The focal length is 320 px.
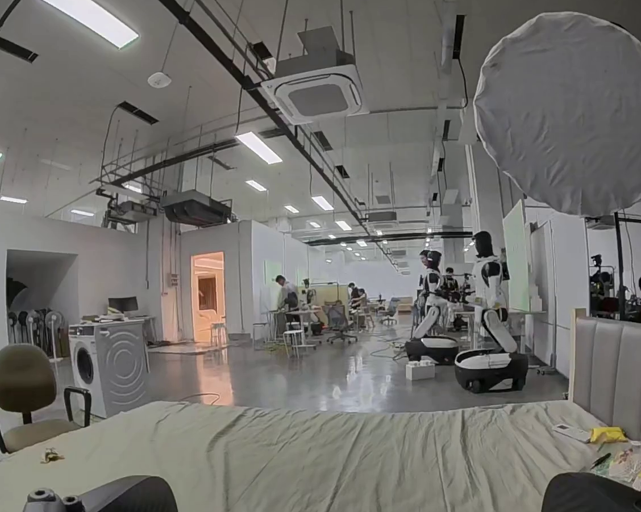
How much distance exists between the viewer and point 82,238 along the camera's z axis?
6.355 m

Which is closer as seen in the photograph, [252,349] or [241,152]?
[252,349]

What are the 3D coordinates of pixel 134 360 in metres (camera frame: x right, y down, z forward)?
(-1.770, 0.880, 2.605)

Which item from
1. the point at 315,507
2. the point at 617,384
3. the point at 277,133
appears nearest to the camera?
the point at 315,507

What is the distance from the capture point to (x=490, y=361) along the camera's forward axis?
8.375 ft

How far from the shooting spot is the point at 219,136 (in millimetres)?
7170

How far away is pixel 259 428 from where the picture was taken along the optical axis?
3.359ft

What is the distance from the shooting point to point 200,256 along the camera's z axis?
8162 millimetres

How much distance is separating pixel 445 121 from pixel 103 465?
25.876ft

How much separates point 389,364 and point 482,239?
2.272 metres

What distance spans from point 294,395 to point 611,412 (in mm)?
2994

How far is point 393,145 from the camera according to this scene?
8.157 metres

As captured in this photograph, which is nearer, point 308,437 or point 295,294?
point 308,437

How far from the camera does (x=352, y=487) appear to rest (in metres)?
0.614

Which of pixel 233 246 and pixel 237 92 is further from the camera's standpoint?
pixel 233 246

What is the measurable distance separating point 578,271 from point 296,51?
5.449 metres

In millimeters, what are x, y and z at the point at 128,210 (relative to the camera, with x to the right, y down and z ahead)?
(-4776, -1331, 7231)

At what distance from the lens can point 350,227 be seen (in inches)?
332.74

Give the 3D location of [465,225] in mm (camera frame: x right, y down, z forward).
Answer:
(3555, -865, 7494)

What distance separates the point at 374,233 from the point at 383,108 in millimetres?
3144

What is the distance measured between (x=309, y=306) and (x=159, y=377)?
339.4cm

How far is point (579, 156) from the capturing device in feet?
3.089

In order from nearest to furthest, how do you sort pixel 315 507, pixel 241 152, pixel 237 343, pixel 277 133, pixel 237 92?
1. pixel 315 507
2. pixel 277 133
3. pixel 237 92
4. pixel 237 343
5. pixel 241 152
